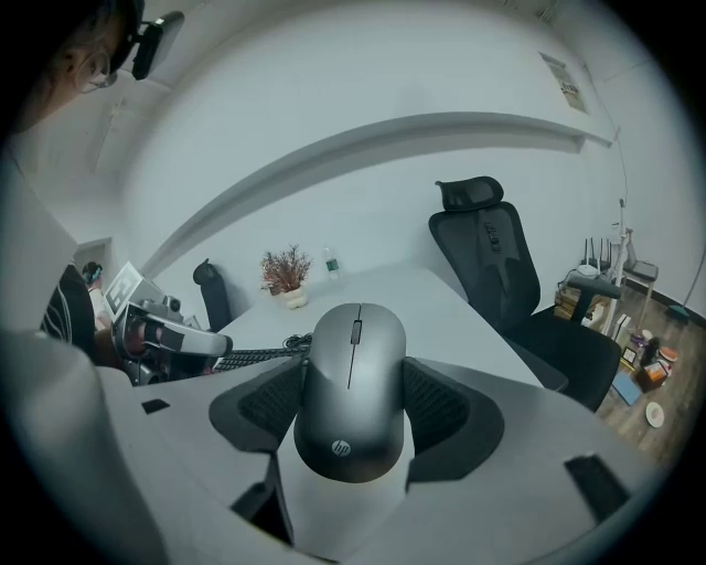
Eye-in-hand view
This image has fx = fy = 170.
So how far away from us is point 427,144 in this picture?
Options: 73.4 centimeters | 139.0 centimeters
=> 73.4 centimeters
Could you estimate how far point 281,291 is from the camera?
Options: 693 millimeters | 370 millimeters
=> 693 millimeters
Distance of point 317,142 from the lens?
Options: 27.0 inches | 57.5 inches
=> 27.0 inches
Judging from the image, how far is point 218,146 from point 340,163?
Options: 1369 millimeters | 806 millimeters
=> 806 millimeters
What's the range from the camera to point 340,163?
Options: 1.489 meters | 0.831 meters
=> 0.831 meters
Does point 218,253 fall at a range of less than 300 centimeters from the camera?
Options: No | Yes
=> Yes
